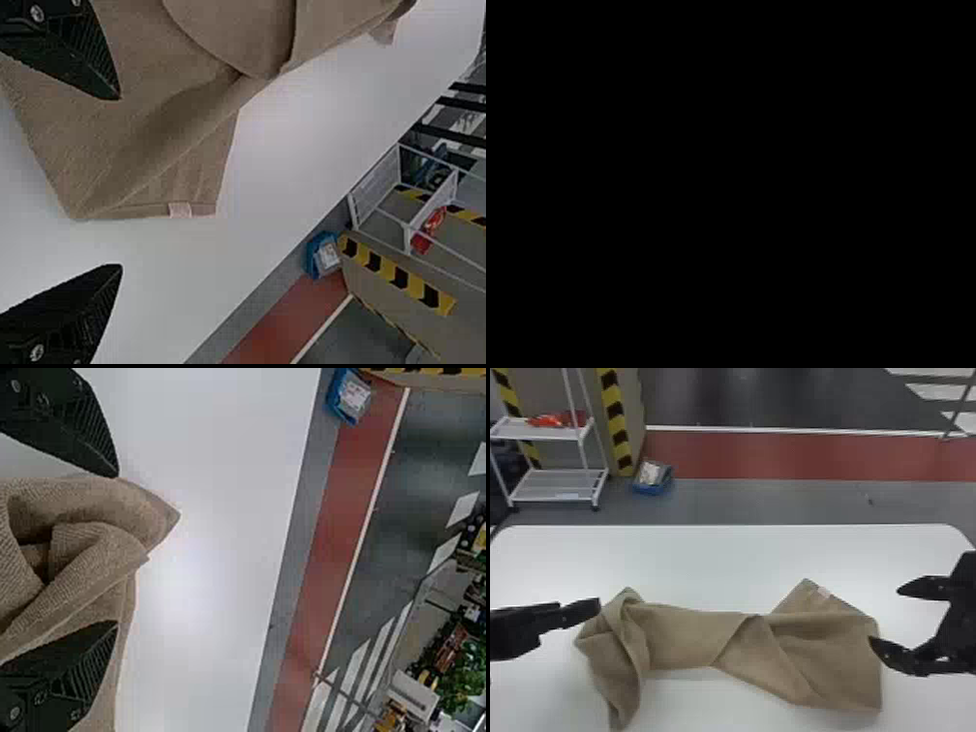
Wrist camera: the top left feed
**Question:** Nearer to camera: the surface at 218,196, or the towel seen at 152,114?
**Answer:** towel seen at 152,114

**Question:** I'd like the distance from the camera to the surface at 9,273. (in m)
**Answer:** 0.304

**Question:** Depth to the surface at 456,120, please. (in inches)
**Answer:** 115.2

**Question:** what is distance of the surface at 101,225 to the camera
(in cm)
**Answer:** 34.1

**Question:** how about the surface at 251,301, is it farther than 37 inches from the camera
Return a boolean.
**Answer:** True

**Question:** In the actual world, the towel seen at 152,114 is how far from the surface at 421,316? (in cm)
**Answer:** 235.1

